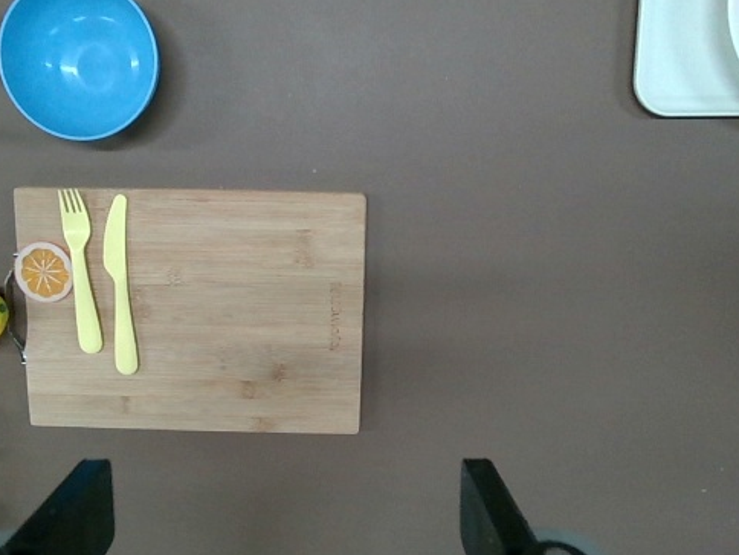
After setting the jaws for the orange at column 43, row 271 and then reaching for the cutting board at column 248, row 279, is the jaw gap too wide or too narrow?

too narrow

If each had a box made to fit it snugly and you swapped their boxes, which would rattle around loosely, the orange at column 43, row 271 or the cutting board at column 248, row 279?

the orange

